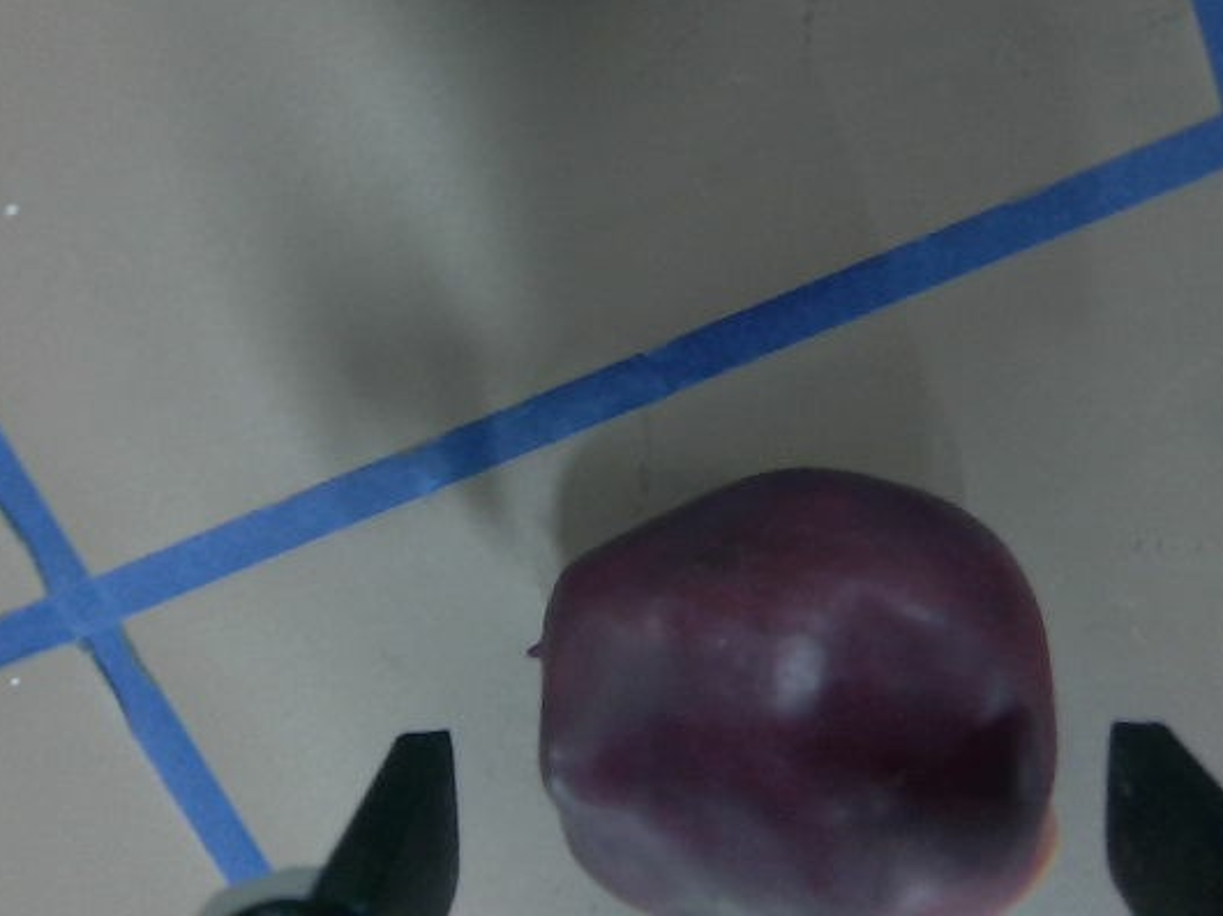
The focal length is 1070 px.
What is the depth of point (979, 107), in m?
0.192
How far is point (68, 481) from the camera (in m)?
0.199
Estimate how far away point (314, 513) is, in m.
0.203
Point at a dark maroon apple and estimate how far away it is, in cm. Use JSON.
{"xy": [801, 695], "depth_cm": 15.2}
